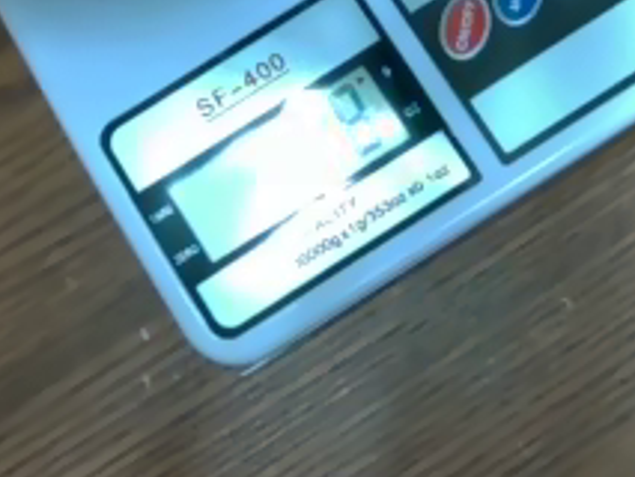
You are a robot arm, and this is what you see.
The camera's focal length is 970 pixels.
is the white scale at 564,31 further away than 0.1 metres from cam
Yes
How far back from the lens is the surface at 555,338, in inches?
8.6
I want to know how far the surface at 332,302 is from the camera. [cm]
21.2
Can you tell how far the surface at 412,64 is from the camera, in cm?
21.5
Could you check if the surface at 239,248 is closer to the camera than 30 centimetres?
Yes
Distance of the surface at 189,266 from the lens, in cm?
21.5
